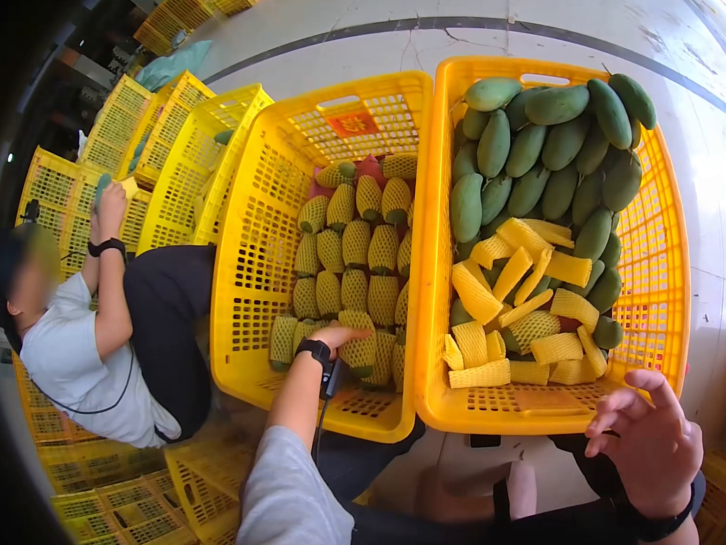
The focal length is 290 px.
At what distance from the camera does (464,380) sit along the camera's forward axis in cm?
43.9

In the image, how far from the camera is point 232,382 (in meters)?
0.485

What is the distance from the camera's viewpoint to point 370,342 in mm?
517

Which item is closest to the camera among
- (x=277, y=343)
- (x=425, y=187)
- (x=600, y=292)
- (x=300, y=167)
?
(x=425, y=187)

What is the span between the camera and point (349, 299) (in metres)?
0.657

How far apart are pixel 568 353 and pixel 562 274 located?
148 millimetres

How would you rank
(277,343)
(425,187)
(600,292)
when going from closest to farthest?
(425,187)
(600,292)
(277,343)

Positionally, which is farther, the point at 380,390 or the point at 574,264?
the point at 380,390

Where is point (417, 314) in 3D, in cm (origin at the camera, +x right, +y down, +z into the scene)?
(6.8, 5.3, 34.9)

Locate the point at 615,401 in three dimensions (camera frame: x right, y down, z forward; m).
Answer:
(0.154, 0.084, 0.112)

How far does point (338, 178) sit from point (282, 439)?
1.994 ft

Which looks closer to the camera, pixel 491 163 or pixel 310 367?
pixel 310 367

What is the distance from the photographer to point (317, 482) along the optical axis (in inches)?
9.46

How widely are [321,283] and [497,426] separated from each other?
51.2 cm

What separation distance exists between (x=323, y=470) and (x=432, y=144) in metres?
0.498

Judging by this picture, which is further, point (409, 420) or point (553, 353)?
point (553, 353)

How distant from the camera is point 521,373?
46.0 centimetres

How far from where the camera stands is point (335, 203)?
69.6cm

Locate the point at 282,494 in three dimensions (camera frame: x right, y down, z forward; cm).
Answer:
(-8.1, 19.0, 18.7)

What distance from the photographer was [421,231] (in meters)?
0.363

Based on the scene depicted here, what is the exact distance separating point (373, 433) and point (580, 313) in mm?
431

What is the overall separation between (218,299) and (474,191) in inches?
20.43

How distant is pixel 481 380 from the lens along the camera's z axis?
0.439 m
